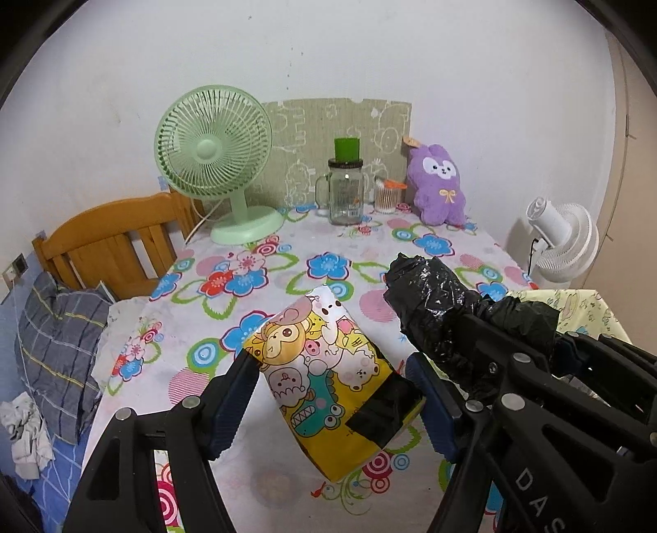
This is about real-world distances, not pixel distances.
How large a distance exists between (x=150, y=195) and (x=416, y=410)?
0.785 meters

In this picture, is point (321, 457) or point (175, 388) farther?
point (175, 388)

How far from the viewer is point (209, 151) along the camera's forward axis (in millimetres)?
328

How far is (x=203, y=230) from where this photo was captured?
1.839 feet

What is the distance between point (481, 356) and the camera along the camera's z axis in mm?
88

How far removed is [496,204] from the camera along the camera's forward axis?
66.6cm

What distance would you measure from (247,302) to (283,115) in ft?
1.487

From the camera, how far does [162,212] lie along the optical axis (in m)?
0.561

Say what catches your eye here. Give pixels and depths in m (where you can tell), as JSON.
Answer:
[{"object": "wooden bed headboard", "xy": [111, 242]}, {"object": "green fan", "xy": [218, 164], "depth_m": 0.352}, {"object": "flower-cloth table", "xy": [288, 263], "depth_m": 0.431}]

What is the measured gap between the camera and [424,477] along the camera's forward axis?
16.5 centimetres

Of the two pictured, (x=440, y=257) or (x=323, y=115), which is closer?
(x=440, y=257)

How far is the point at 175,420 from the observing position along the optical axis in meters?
0.061

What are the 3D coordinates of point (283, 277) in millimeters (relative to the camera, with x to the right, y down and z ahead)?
(-77, -15, 398)

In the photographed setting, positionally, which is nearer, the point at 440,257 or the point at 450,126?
the point at 440,257

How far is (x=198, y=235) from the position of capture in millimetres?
541

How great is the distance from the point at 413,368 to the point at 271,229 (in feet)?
1.560

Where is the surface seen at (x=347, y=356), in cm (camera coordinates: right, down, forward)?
(0.6, 2.8, 10.0)

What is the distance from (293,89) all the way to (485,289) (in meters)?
0.584
